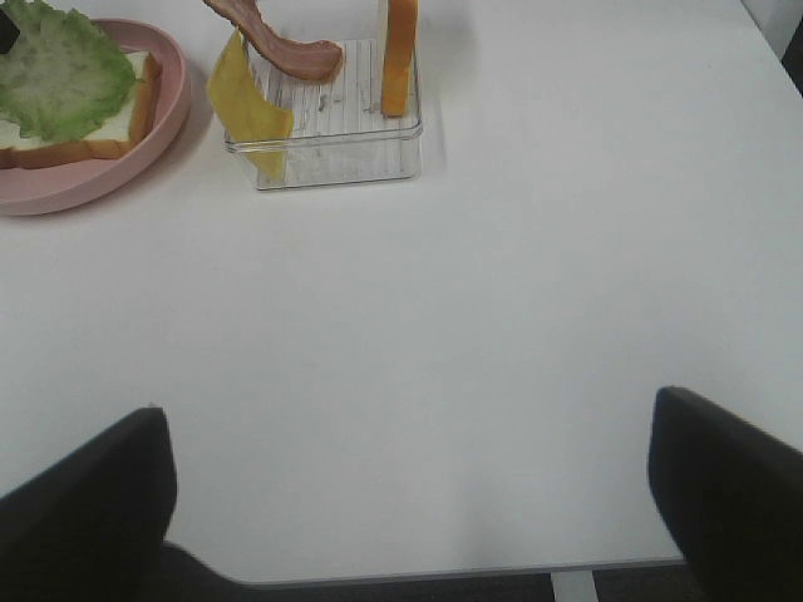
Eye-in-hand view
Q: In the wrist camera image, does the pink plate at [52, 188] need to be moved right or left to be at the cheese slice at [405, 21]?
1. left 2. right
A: 2
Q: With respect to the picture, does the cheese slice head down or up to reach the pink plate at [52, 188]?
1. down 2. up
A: 1
